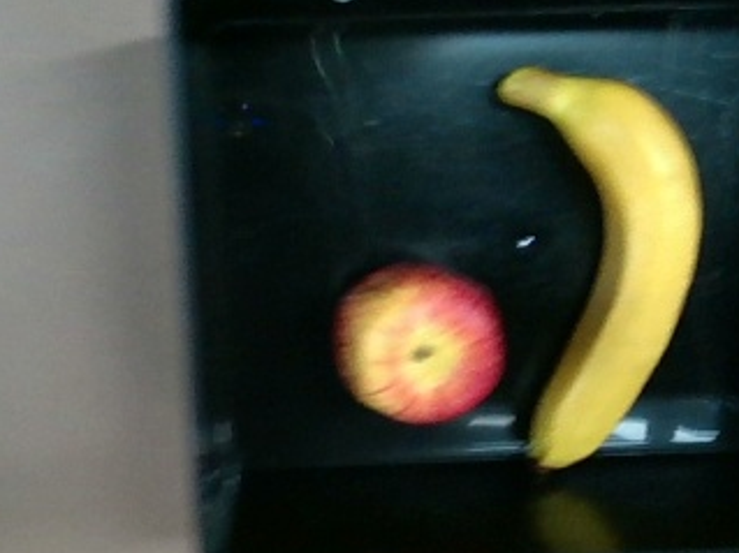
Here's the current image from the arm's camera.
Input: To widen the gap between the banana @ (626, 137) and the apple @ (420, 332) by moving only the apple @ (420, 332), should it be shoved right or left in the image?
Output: left
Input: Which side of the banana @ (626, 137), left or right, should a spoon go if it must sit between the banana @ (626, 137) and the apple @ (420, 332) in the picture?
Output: left
